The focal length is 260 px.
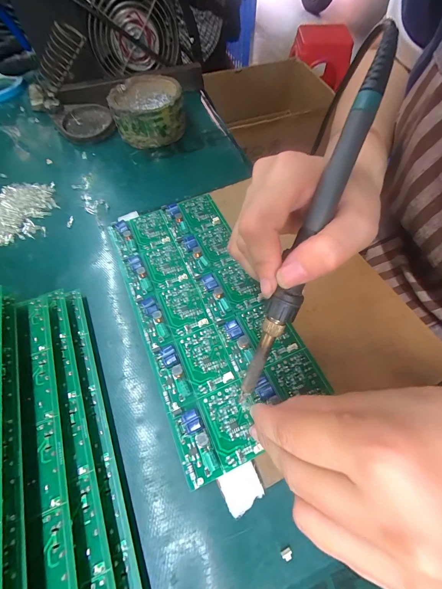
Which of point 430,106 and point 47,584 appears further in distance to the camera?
point 430,106

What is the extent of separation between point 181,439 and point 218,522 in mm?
50

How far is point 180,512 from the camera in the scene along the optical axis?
0.518ft

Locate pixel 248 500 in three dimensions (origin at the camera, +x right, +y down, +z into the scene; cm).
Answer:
(1.6, 11.9, 15.3)

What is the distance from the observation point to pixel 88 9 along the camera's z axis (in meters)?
0.30

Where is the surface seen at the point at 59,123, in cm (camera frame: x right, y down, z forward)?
(-20.6, -21.8, 33.7)

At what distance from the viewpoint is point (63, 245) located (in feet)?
0.86

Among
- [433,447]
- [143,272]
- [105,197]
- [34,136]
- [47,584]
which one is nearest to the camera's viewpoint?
[433,447]

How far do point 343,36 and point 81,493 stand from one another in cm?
176.8

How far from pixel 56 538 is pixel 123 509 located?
34mm

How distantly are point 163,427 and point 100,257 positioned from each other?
0.17 m

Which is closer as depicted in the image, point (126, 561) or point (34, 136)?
point (126, 561)

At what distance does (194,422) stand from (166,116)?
32.8 centimetres

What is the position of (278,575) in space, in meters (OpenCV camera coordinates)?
(0.032, 0.154, 0.145)

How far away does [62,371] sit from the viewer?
0.600 ft

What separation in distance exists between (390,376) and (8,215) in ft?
1.23

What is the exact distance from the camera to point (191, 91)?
38.5 centimetres

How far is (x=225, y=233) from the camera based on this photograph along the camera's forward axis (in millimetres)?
251

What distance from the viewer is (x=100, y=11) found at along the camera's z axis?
30.1 centimetres

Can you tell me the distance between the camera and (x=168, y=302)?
216 millimetres

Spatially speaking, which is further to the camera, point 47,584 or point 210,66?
point 210,66

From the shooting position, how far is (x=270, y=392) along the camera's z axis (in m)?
0.17

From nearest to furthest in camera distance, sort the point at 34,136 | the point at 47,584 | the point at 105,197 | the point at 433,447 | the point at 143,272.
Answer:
the point at 433,447
the point at 47,584
the point at 143,272
the point at 105,197
the point at 34,136
